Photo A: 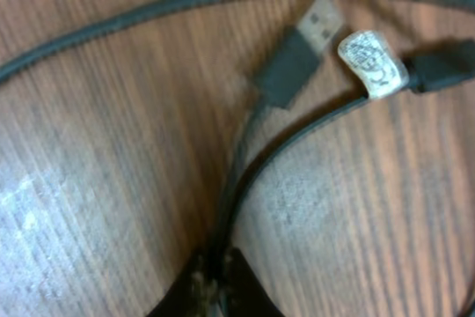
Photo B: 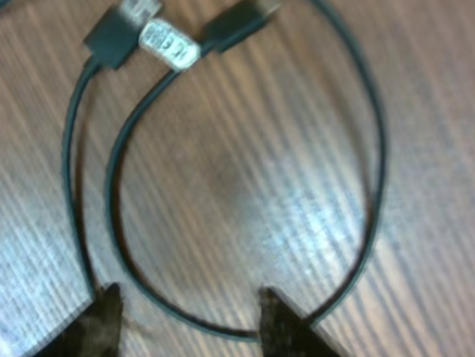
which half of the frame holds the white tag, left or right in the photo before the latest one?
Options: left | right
right
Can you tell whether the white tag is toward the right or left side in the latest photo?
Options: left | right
left
